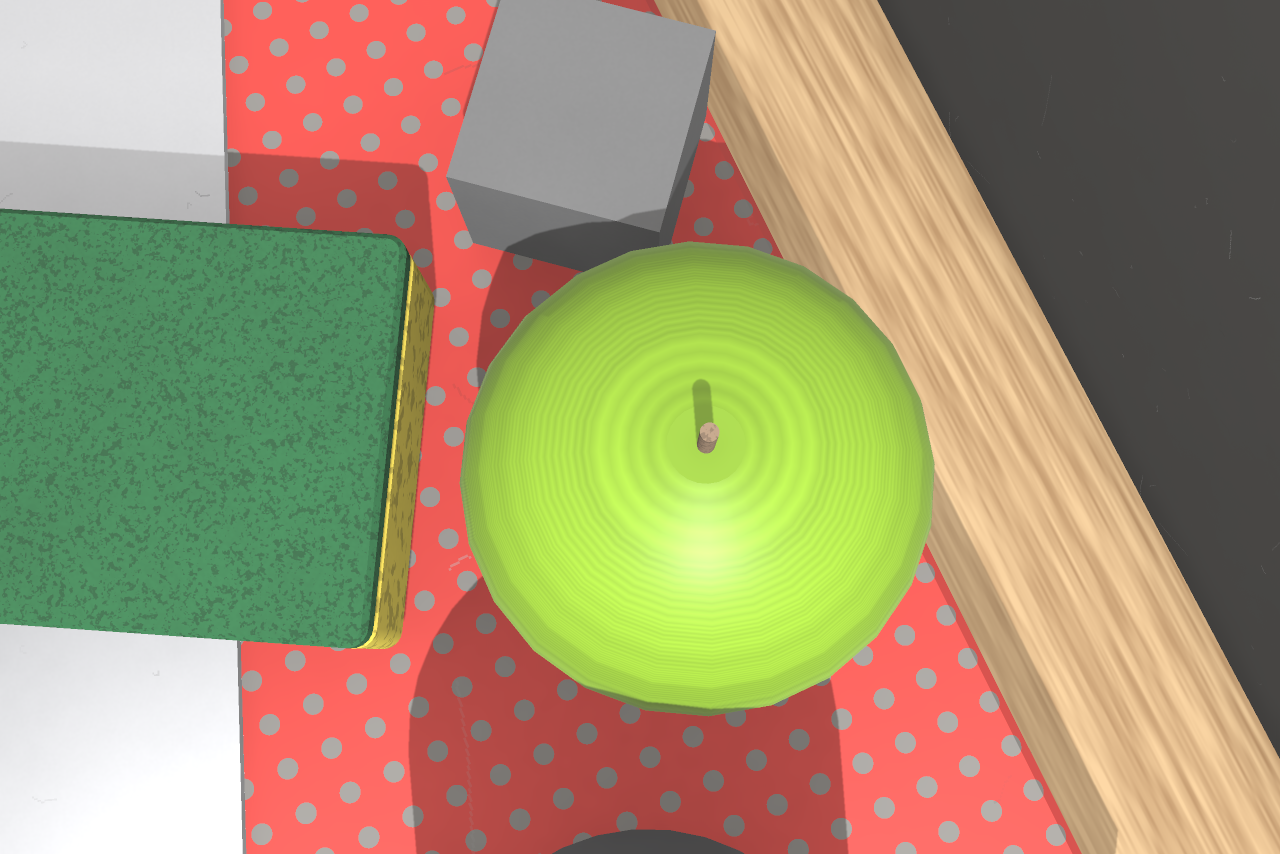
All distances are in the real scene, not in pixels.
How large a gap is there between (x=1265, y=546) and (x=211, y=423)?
720mm

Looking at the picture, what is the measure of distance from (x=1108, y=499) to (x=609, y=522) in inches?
32.05

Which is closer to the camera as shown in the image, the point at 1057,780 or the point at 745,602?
the point at 745,602

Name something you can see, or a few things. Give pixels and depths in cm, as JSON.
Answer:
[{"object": "block", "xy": [581, 130], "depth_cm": 22.4}]

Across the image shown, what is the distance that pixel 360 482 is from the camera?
8.49 inches

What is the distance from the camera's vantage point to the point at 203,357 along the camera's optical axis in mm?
219

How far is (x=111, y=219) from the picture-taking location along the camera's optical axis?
8.78 inches

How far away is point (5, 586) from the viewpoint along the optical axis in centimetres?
21.3

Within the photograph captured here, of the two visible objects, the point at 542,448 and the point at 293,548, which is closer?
the point at 542,448

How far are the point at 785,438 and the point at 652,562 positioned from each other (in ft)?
0.081

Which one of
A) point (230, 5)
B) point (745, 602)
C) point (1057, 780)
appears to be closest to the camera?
point (745, 602)

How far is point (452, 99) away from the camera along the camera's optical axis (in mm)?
264

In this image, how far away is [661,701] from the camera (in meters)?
0.200

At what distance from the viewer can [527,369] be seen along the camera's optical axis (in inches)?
7.70

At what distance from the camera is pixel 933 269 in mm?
957

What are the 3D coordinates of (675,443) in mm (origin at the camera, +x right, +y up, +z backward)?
(5, -2, -183)

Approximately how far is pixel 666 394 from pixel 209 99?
0.426 feet

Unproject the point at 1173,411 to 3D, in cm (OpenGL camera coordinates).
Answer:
(32.5, 0.9, -82.5)
